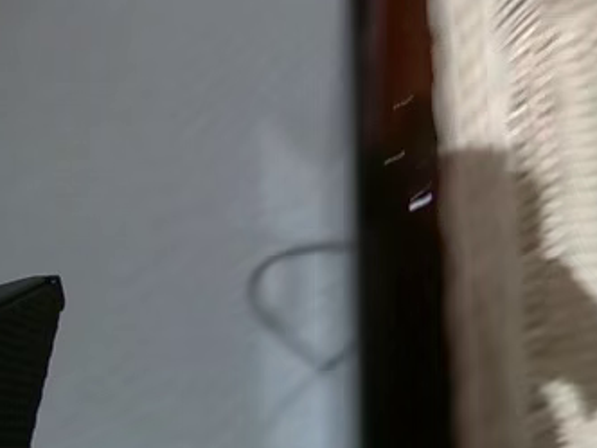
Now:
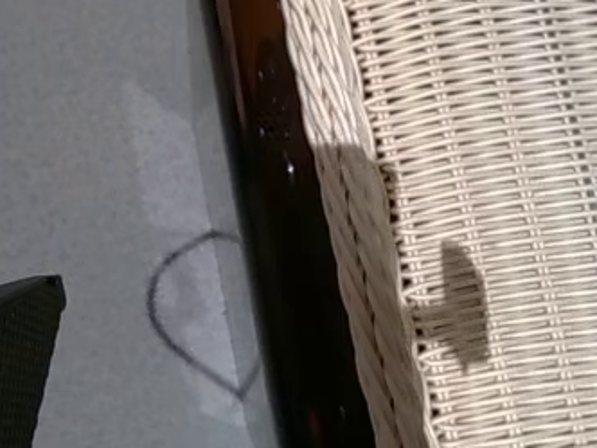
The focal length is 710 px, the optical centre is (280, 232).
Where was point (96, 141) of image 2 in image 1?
[227, 177]
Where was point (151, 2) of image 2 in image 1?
[306, 43]
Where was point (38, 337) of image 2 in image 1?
on the gripper
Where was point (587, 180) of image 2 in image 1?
out of view
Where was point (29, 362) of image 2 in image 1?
on the gripper
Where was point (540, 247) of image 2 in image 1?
out of view
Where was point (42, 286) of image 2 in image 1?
on the gripper
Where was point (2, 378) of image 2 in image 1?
on the gripper
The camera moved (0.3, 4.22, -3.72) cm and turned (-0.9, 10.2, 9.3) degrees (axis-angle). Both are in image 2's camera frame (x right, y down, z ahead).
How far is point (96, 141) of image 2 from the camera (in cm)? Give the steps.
In image 1: (227, 177)
Lens distortion: small
Without the rotation = (227, 177) rotated by (0.9, -10.2, -9.3) degrees = (88, 184)
Parallax in y = 184 - 141 = 43 px
Pixels from centre = 184 - 232 = -48 px
Depth = (focal length × move down - pixels from centre × move ahead) / parallax = (710 × 4.22 - (-48) × (-3.72)) / 43 = (2996.2 - 178.56) / 43 = 2817.64 / 43 = 65.5 cm
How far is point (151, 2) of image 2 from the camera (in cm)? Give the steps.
In image 1: (306, 43)
Lens distortion: small
Without the rotation = (306, 43) rotated by (0.9, -10.2, -9.3) degrees = (147, 37)
Parallax in y = 37 - 2 = 35 px
Pixels from centre = 37 - 232 = -195 px
Depth = (focal length × move down - pixels from centre × move ahead) / parallax = (710 × 4.22 - (-195) × (-3.72)) / 35 = (2996.2 - 725.4) / 35 = 2270.8 / 35 = 64.9 cm
